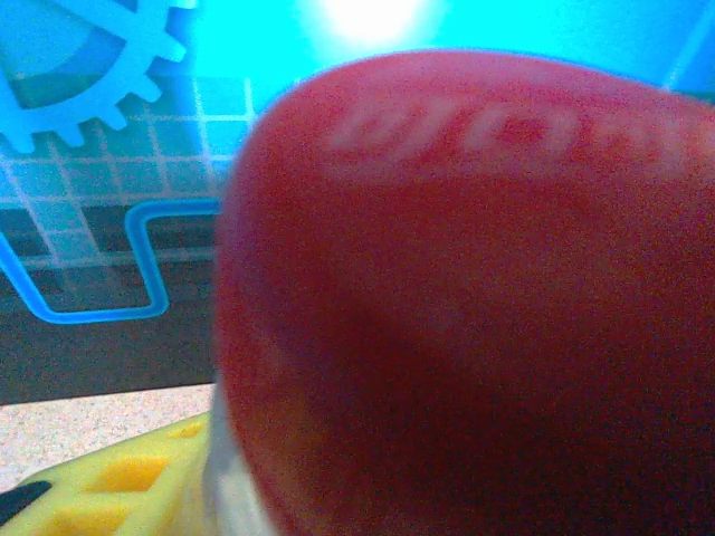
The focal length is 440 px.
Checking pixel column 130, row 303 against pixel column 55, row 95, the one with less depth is pixel column 55, row 95.
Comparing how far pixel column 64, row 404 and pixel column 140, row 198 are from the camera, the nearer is pixel column 140, row 198.
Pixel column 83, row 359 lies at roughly 503 mm from the camera.
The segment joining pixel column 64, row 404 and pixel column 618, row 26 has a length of 704 mm.
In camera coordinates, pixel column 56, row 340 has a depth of 474 mm.
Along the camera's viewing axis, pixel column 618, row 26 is 337 mm out.
